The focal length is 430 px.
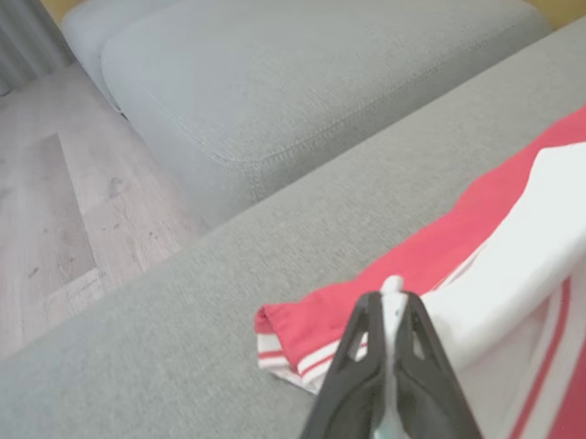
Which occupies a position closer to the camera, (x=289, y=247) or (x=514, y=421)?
(x=514, y=421)

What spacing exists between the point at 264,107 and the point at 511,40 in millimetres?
357

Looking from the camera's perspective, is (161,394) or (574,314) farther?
(161,394)

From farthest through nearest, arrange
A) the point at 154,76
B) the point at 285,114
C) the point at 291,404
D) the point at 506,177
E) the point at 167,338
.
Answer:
the point at 154,76 → the point at 285,114 → the point at 167,338 → the point at 506,177 → the point at 291,404

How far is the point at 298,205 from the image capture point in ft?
1.116

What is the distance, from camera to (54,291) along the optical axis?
3.599ft

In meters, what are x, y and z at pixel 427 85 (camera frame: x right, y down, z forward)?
(0.169, -0.172, 0.546)

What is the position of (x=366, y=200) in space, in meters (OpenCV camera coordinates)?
(0.051, -0.014, 0.302)

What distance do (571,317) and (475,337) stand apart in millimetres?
69

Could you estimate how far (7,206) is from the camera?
161.4cm

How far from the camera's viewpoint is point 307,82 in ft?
1.887

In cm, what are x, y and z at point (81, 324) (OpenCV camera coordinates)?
(-14.9, 7.6, 33.5)

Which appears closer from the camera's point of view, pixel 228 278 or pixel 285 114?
pixel 228 278

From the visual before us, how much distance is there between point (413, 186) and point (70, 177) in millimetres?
1564

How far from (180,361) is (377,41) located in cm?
51.3

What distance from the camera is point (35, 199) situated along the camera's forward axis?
5.185 feet

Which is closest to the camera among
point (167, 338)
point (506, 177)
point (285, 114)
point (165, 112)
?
point (506, 177)

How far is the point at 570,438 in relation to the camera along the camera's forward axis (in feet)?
0.415

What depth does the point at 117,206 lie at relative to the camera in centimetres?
133.7

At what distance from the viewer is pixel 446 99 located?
15.78 inches

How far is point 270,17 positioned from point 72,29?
145.1 cm

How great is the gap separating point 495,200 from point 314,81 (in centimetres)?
40.5

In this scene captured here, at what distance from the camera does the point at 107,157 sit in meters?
1.654
